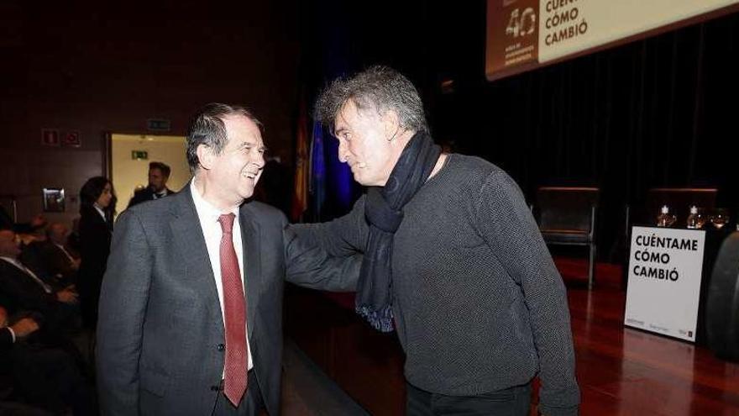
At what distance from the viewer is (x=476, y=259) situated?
1.33 metres

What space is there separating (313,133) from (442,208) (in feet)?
24.2

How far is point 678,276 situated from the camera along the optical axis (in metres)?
3.29

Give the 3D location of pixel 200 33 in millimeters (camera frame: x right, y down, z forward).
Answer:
(-3057, -3155, 9555)

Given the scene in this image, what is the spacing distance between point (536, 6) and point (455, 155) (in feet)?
12.2

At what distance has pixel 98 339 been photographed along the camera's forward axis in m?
1.51

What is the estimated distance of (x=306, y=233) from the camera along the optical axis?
1.96 m

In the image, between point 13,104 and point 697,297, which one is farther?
point 13,104

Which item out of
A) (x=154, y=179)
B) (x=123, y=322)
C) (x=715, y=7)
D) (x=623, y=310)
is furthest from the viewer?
(x=154, y=179)

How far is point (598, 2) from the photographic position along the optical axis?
12.8 ft

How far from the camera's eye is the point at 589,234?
16.2ft

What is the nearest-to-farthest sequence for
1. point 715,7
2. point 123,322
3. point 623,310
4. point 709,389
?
point 123,322, point 709,389, point 715,7, point 623,310

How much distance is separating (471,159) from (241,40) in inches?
367

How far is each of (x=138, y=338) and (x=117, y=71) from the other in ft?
29.1

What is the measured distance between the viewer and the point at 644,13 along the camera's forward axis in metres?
3.57

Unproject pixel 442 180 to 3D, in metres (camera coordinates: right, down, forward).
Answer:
(0.19, -0.07, 1.37)

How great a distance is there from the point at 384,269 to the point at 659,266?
2.67 metres

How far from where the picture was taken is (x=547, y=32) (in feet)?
14.6

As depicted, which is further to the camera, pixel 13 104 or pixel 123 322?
pixel 13 104

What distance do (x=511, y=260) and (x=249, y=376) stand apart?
36.3 inches

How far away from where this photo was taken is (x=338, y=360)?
376cm

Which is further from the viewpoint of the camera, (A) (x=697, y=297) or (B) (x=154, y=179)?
(B) (x=154, y=179)

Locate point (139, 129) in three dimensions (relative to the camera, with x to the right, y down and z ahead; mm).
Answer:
(-4007, -1362, 9227)
